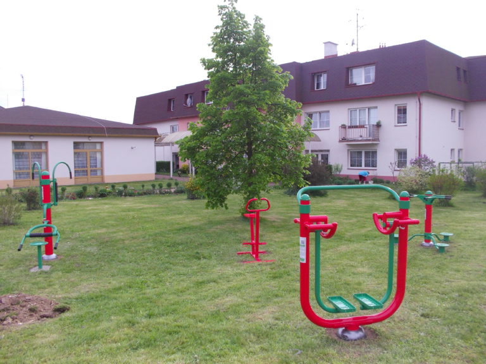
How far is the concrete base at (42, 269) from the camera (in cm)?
669.0
